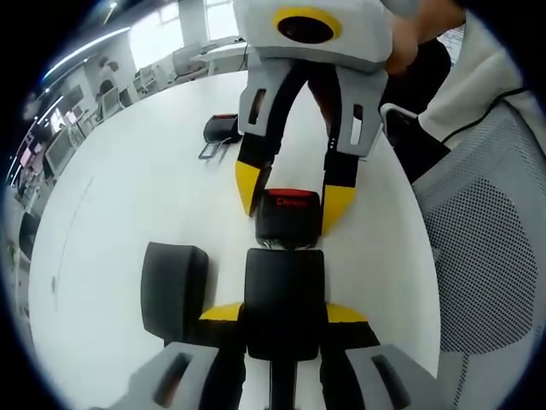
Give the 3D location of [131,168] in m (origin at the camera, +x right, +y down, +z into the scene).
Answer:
(-0.230, -0.077, 0.201)

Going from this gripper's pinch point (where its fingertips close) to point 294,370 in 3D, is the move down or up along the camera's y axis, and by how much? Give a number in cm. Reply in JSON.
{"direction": "down", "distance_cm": 3.4}

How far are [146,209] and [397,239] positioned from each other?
0.883 feet

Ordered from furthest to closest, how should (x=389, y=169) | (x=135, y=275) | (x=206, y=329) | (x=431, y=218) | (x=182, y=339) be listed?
1. (x=389, y=169)
2. (x=431, y=218)
3. (x=135, y=275)
4. (x=182, y=339)
5. (x=206, y=329)

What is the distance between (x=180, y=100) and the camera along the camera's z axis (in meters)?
0.31

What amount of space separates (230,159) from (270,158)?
3.29 inches

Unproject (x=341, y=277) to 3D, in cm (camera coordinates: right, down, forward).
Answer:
(4.9, 4.7, 13.4)

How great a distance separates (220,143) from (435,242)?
0.28 meters

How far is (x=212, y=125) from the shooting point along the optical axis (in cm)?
20.1

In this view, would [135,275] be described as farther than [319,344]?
Yes

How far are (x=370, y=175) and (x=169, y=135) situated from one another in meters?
0.30

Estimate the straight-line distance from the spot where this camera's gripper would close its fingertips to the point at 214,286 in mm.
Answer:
58

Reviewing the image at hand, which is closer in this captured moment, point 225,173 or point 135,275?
point 135,275

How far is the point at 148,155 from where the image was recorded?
21.2cm

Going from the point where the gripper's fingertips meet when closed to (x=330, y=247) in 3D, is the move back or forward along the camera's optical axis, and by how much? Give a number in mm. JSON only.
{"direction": "forward", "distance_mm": 31}

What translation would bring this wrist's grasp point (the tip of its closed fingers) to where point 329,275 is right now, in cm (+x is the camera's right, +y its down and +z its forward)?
(3.5, -1.3, 2.0)

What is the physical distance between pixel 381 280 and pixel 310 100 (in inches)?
12.21

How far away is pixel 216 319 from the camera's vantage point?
0.263ft

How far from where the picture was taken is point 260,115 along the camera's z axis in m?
0.11

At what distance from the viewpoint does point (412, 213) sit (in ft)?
0.54

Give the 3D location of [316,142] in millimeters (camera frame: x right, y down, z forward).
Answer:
(45, -97, 213)

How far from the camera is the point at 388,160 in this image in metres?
0.20

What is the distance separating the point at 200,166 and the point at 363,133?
174mm

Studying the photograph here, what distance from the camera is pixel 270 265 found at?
4.16 inches

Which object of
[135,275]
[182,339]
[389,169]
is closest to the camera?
[182,339]

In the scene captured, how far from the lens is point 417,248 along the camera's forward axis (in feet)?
0.47

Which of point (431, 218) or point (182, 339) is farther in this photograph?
point (431, 218)
